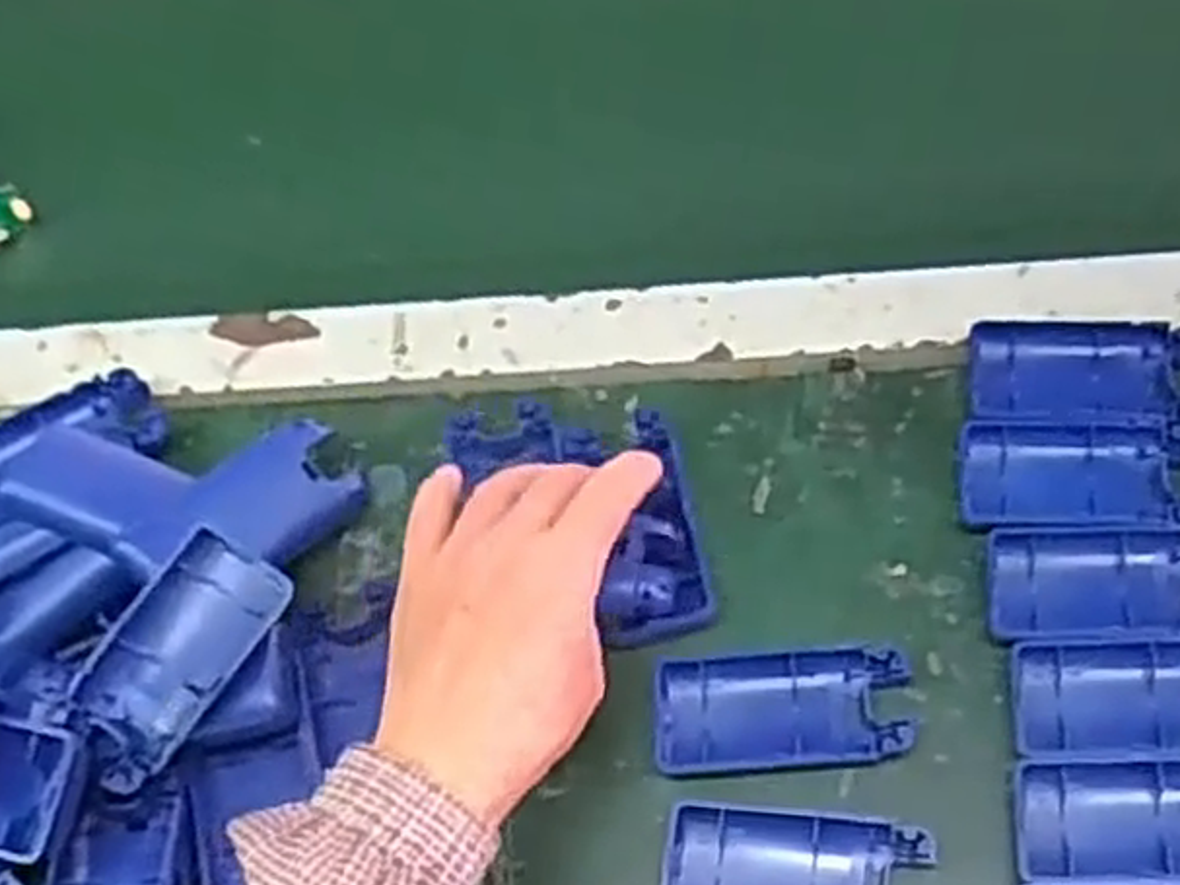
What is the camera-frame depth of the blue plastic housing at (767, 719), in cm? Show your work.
Edges: (652, 739), (915, 722)
Physical size across the line of sight ≈ 9.9 cm
Size in pixels = √((915 - 652)² + (739 - 722)²) = 264 px
Focal length ≈ 1350 px
Distance = focal length × physical size / size in pixels = 1350 × 9.9 / 264 = 50.6 cm
